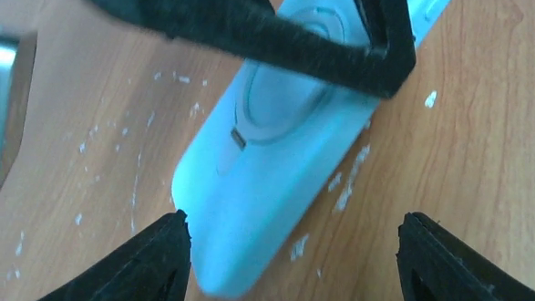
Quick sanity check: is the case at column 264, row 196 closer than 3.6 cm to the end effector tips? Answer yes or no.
yes
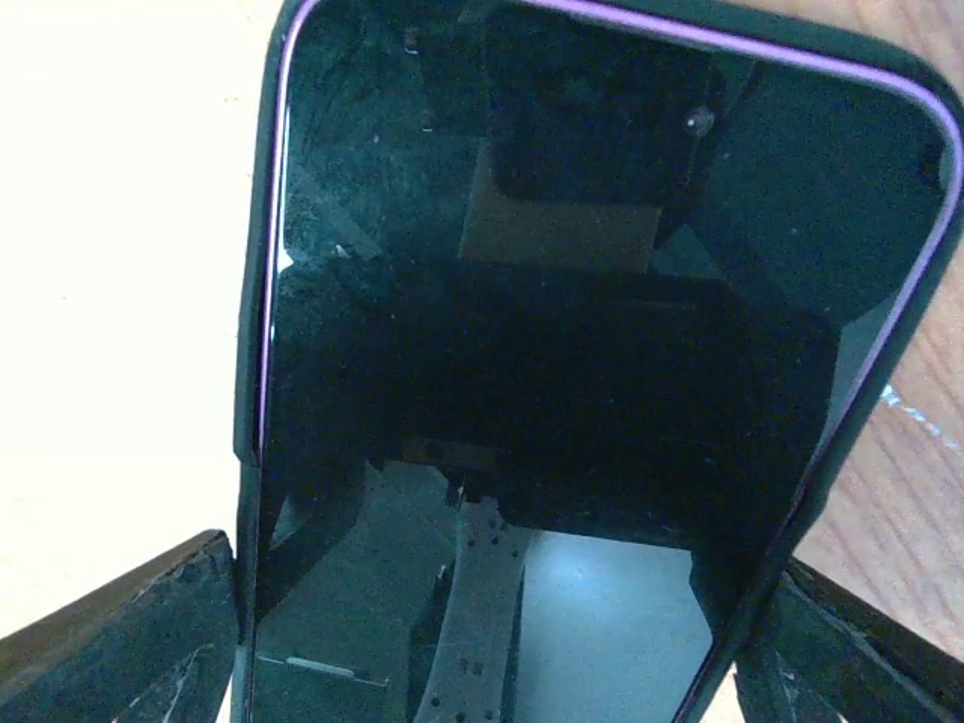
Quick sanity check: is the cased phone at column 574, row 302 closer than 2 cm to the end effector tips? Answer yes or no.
no
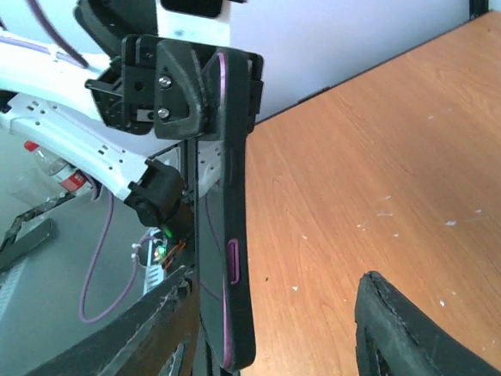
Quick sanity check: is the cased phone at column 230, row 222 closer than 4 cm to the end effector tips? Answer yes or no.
no
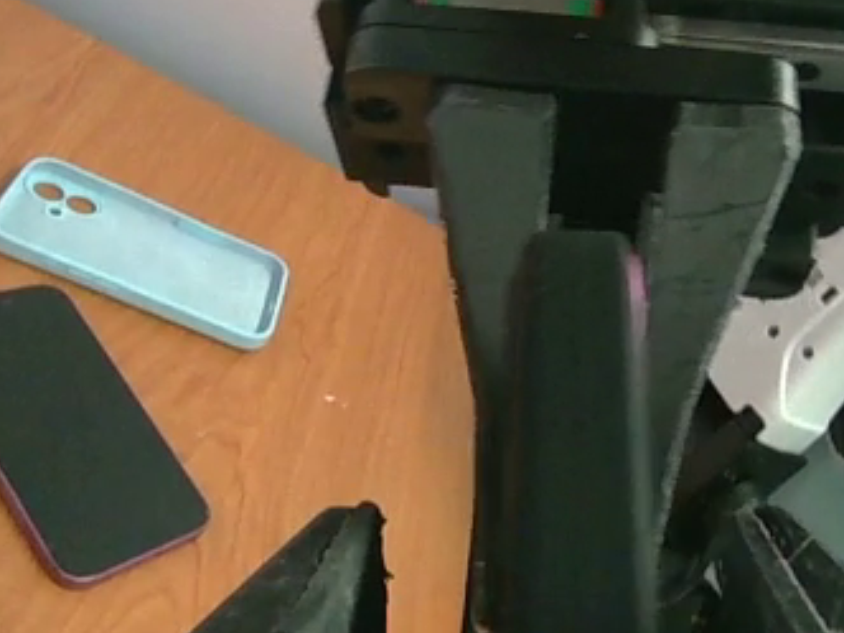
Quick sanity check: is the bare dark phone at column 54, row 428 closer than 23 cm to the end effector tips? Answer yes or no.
no
